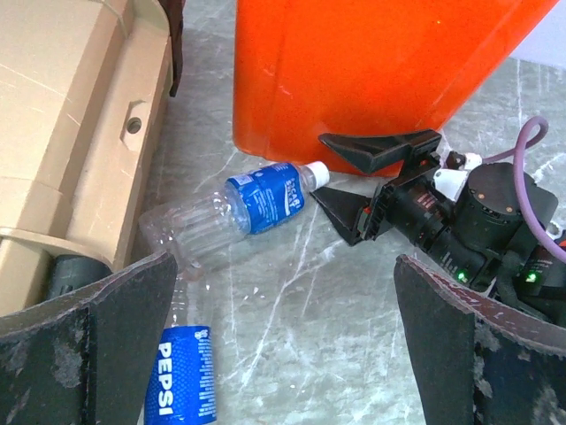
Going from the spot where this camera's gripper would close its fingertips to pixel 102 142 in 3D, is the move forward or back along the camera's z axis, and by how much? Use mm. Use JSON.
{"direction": "forward", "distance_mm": 93}

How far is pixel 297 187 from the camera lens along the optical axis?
0.416 m

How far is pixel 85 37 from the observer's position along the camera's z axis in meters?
0.245

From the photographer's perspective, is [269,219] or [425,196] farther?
[269,219]

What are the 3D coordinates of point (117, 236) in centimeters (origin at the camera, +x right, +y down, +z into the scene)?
(-9.5, 1.4, 22.3)

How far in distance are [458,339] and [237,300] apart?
0.329 metres

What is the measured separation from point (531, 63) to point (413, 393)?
0.666 metres

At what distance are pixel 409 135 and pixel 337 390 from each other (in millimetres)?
271

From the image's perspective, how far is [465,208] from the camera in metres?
0.296

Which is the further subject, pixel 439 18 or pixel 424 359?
pixel 439 18

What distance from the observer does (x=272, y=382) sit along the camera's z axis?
1.204 feet

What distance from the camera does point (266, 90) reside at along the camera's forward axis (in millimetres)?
383

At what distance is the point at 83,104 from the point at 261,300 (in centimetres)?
25.2

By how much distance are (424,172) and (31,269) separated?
33.7cm

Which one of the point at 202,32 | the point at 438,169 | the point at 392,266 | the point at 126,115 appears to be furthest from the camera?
the point at 202,32

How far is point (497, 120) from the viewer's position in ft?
1.996

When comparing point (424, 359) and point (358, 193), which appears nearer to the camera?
point (424, 359)

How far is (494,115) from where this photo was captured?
2.013ft

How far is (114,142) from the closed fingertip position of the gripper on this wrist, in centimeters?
15.8

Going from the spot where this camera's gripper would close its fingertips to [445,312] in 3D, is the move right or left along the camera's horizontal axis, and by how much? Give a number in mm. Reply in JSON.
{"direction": "right", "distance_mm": 41}

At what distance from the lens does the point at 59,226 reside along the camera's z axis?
202 millimetres

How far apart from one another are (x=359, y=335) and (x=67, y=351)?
360 mm

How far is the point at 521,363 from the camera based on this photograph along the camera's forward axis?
0.204ft

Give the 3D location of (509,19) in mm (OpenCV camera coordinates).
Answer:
(177, -150, 288)

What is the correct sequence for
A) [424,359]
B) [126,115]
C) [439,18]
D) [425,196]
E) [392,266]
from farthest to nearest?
[392,266], [425,196], [439,18], [126,115], [424,359]

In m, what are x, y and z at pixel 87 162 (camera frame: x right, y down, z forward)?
(-0.116, -0.030, 0.233)

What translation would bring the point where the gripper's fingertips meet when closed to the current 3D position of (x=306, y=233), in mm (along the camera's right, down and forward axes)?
(27, 6, 300)
